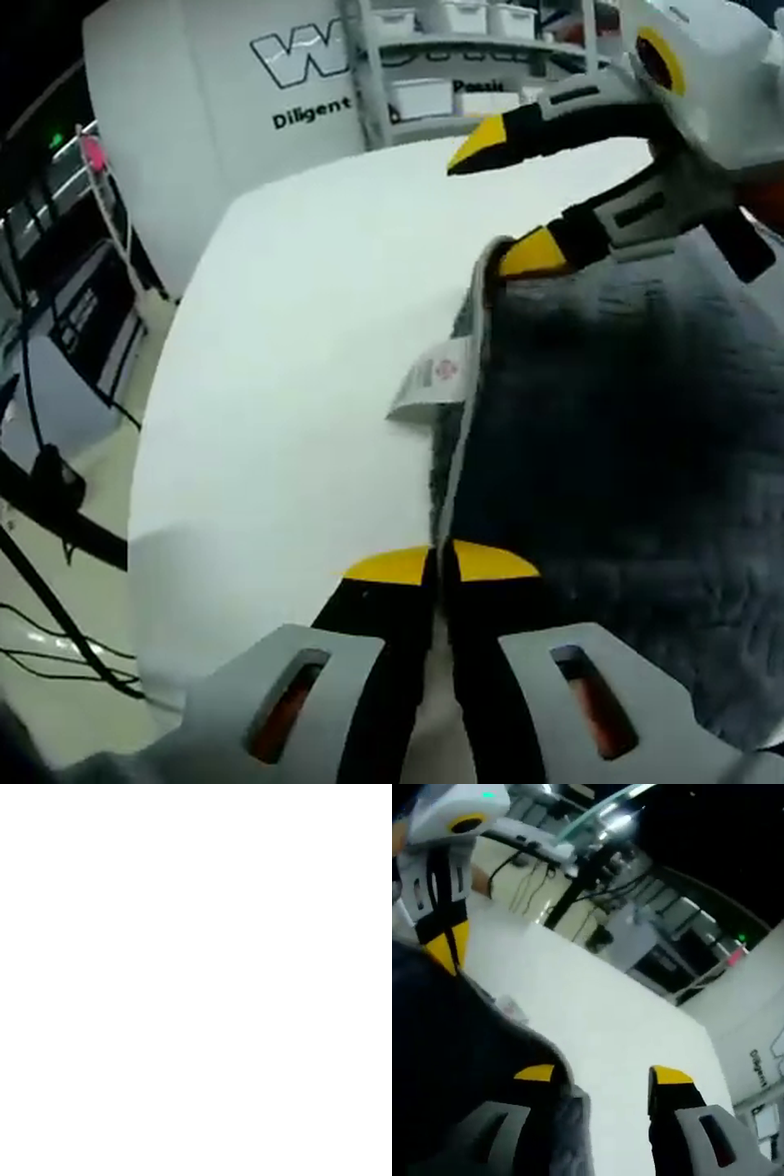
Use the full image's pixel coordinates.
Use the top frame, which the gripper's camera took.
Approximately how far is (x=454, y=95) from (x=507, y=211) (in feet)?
6.912

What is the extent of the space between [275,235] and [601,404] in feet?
1.387

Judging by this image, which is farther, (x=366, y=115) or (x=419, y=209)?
(x=366, y=115)

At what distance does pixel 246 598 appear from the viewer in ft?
0.423

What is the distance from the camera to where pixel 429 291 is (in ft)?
0.800

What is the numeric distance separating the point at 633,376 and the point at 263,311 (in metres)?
0.278

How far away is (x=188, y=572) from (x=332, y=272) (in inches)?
10.17

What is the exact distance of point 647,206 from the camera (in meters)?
0.119

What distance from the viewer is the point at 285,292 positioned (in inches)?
11.44

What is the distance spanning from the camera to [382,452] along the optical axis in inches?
6.49

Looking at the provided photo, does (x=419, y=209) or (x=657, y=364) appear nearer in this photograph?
(x=657, y=364)

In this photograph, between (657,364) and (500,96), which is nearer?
(657,364)

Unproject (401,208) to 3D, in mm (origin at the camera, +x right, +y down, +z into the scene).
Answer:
(6, -220, 374)

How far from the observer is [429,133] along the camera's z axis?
187.2 centimetres

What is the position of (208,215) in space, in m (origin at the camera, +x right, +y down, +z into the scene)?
(-1.316, -1.206, 1.931)

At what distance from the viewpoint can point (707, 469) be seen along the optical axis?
0.111m

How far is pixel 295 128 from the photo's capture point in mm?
1718
